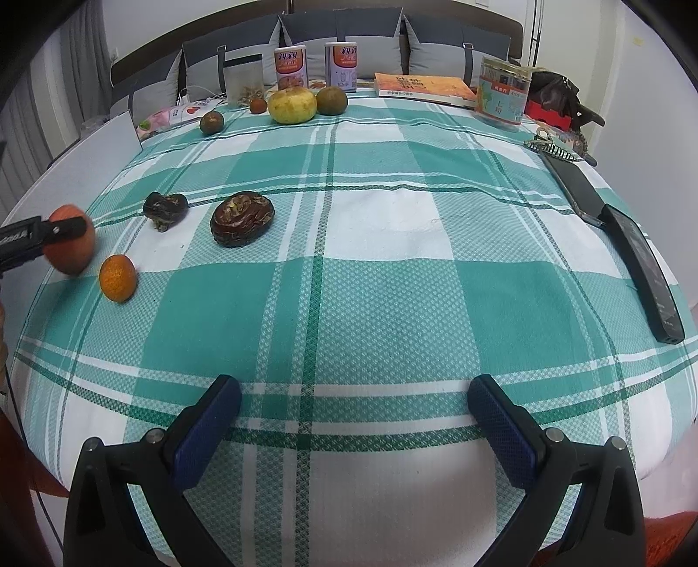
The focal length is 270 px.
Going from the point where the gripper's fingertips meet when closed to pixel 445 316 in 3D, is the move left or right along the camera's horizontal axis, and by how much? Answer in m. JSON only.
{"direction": "right", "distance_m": 0.045}

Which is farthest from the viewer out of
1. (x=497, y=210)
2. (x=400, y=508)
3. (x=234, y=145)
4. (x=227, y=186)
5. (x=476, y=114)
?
(x=476, y=114)

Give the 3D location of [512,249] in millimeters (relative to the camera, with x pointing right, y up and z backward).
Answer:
(107, 34, -156)

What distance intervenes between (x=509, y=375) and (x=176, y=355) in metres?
0.167

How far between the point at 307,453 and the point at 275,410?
0.023 meters

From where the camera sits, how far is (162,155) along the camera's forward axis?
0.961ft

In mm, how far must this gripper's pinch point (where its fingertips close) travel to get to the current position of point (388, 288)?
47

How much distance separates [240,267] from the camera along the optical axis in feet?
0.489

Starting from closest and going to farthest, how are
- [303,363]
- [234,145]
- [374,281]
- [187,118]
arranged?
1. [303,363]
2. [374,281]
3. [234,145]
4. [187,118]

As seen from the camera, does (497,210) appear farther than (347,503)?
Yes

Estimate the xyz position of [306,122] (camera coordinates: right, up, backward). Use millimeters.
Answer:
(-64, 244, -308)

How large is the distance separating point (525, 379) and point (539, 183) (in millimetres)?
231

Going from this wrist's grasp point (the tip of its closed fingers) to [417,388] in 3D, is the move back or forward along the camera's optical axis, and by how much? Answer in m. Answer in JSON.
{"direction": "back", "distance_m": 0.020}

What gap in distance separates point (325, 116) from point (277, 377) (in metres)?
0.365

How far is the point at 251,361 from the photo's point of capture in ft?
0.380

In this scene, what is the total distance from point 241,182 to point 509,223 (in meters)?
0.228

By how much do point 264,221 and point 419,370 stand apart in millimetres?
126

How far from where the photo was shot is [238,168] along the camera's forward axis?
8.97 inches

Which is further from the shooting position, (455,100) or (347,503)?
(455,100)

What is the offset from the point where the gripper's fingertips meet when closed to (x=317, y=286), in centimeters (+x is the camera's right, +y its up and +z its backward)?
(-2.0, 4.3, -1.1)

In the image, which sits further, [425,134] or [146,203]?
[425,134]

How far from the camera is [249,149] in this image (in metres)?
0.257

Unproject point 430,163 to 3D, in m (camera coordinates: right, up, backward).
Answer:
(0.073, 0.129, -0.223)

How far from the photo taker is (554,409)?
0.096 metres

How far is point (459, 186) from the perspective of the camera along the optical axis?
0.200 metres

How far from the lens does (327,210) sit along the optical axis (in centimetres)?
17.8

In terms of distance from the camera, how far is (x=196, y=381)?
0.109 metres
